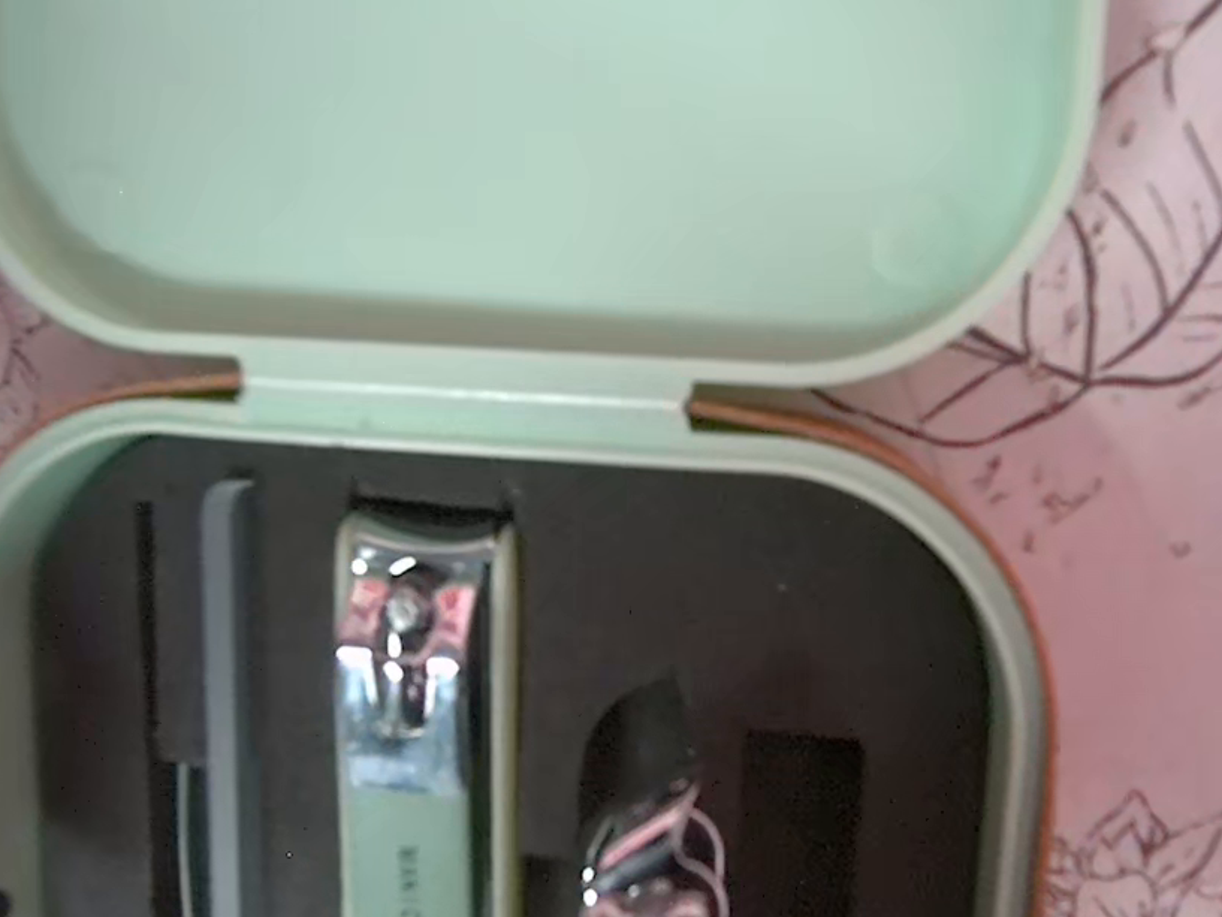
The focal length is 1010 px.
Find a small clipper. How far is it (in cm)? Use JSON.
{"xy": [424, 624], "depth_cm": 9.8}
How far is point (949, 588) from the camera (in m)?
0.10
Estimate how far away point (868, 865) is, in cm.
10.3
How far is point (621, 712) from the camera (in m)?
0.10
